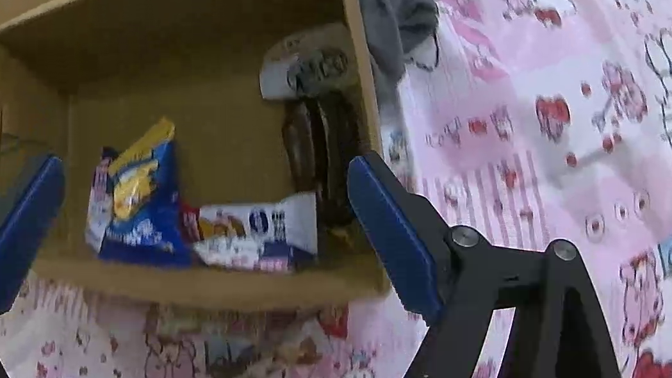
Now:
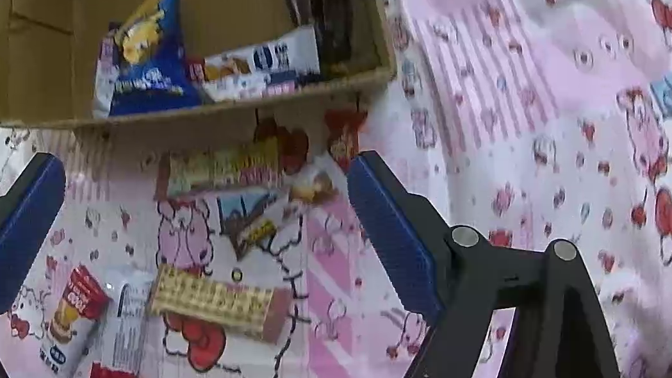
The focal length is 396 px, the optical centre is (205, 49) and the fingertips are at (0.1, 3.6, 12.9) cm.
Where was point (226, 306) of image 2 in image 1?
out of view
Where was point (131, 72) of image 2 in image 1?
[122, 225]
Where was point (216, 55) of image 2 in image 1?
[212, 207]
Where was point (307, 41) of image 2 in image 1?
[307, 210]
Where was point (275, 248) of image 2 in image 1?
out of view
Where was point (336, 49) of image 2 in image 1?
[339, 209]
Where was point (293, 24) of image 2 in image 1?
[294, 186]
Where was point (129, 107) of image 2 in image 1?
[119, 253]
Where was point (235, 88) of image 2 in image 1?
[227, 253]
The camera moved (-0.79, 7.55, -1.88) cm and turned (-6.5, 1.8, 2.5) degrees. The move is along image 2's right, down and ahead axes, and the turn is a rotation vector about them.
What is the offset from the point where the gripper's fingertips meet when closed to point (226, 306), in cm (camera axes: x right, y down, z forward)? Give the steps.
In image 1: out of view, so can't triangulate
Estimated depth ≈ 20.8 cm
Right of the camera ≈ 1.3 cm
Down from the camera ≈ 16.0 cm
Offset = (right, down, depth) − fingertips = (1.3, 16.0, 20.8) − (0.1, 3.6, 12.9) = (1.2, 12.4, 7.9) cm
Would closing now pinch that exact spot? no
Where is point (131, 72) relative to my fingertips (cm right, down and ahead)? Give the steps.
In image 1: (122, 225)
Lens distortion: too large to triangulate
Estimated depth ≈ 27.1 cm
Right of the camera = (x − centre x) × depth / focal length = (131 − 205) × 27.1 / 396 = -5.1 cm
Down from the camera = (y − centre y) × depth / focal length = (72 − 49) × 27.1 / 396 = 1.6 cm
Offset = (right, down, depth) − fingertips = (-5.1, 1.6, 27.1) − (0.1, 3.6, 12.9) = (-5.2, -2.0, 14.2) cm
Would closing now pinch that exact spot? no
